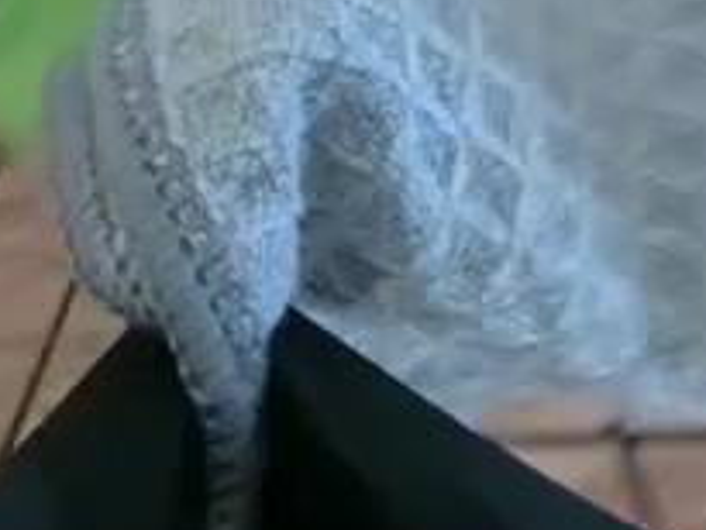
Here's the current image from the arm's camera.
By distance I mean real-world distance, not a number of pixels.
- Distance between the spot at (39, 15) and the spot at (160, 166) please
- 5.8 inches
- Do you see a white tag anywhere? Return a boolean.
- false
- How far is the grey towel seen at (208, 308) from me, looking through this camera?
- 3.5 inches
